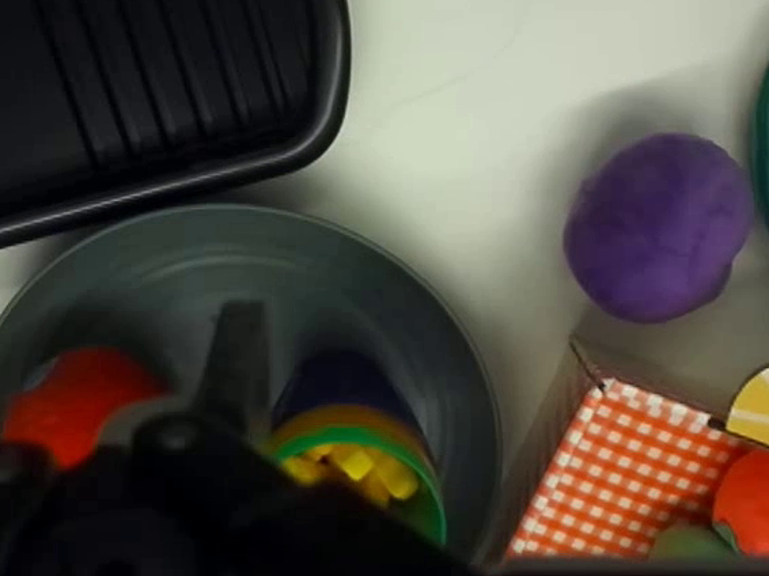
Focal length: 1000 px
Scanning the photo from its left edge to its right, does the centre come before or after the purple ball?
before
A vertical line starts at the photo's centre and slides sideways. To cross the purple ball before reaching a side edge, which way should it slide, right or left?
right
